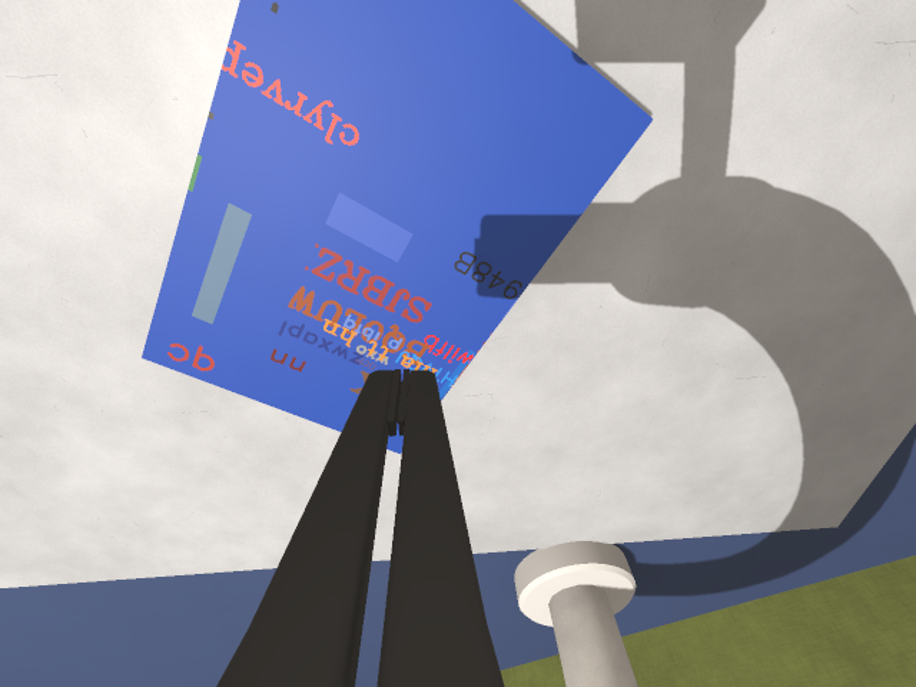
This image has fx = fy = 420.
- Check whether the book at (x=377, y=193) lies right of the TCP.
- no
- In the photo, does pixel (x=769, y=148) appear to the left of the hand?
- no
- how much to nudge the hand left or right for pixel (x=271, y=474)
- 3.8 inches to the left, approximately.
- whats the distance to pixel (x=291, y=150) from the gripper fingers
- Roughly 3.9 inches.
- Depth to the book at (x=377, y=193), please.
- Close to 6.1 inches.
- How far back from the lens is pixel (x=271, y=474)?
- The camera is 10.0 inches from pixel (x=271, y=474).
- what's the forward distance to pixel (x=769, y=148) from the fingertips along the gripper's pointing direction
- Something like 4.0 inches.
